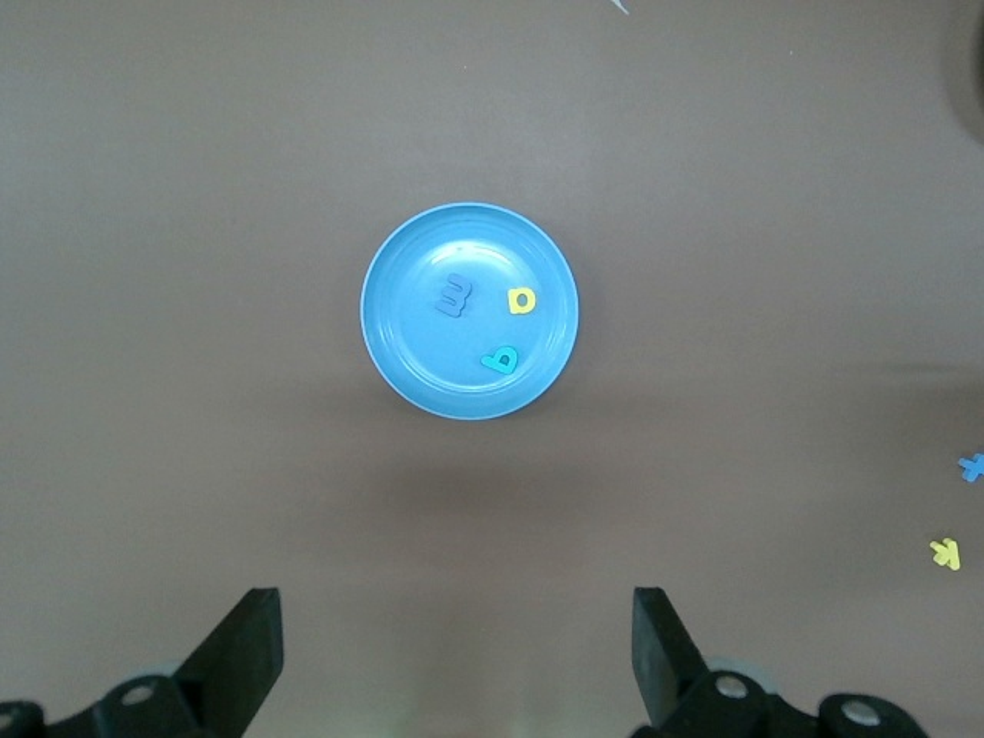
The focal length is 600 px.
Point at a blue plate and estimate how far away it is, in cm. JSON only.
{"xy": [448, 362], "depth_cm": 56.6}
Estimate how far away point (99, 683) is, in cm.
63.6
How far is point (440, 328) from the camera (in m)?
0.561
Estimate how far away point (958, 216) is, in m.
0.545
